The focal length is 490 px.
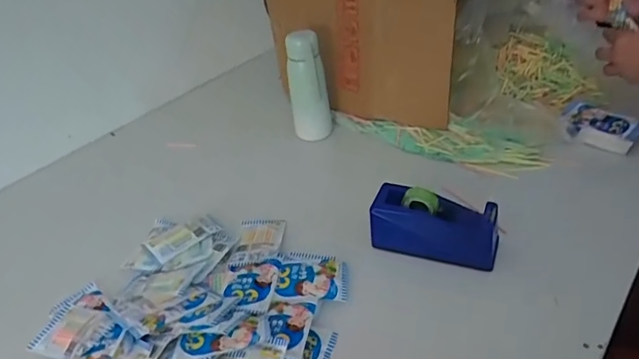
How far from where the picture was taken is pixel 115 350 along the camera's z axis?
51.4 cm

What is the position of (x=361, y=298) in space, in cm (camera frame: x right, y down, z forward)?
(5.3, 14.8, 61.6)

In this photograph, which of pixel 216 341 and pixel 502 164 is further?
pixel 502 164

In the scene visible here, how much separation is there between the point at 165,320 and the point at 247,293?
0.313 feet

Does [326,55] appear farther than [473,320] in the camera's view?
Yes

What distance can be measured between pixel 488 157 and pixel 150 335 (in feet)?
1.718

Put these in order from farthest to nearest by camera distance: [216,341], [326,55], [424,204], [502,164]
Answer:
1. [326,55]
2. [502,164]
3. [424,204]
4. [216,341]

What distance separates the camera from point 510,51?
88.1cm

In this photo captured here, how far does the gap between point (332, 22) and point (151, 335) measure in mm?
574

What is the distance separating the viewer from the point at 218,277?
599 mm

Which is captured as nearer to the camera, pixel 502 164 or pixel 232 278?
pixel 232 278

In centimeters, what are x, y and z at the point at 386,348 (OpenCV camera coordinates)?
(8.8, 22.2, 64.8)

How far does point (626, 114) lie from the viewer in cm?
72.8

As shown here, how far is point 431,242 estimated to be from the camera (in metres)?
0.581

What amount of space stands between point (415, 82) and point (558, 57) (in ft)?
0.953

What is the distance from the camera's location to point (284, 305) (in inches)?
21.93

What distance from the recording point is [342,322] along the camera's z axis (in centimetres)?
63.9

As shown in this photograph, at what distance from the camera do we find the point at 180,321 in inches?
20.44

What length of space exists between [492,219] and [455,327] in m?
0.159

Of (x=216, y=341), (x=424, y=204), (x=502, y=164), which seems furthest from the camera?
(x=502, y=164)

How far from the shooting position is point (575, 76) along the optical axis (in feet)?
2.872

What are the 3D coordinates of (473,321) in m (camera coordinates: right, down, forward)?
(0.189, 0.175, 0.605)

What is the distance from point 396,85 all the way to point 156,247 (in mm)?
662
